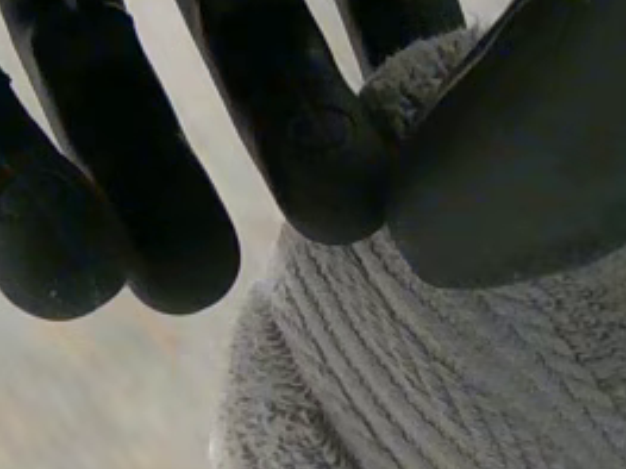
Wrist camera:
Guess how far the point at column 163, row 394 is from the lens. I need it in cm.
68.7 centimetres

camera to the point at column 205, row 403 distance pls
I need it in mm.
689 millimetres

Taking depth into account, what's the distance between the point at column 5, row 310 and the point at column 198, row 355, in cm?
14.4 centimetres

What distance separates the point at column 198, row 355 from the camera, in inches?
27.3 inches

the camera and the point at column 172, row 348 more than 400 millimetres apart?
yes

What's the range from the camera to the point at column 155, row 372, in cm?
68.9 centimetres

